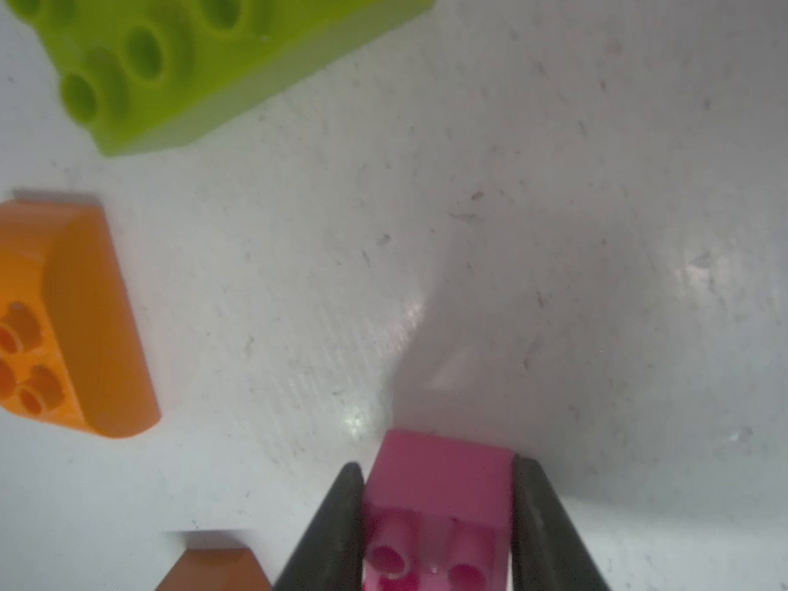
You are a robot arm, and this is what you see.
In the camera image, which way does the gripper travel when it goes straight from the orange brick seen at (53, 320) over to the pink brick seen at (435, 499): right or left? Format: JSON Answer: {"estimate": "right"}
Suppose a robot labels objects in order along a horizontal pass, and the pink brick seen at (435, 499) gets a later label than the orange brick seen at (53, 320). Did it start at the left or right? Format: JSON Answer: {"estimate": "left"}
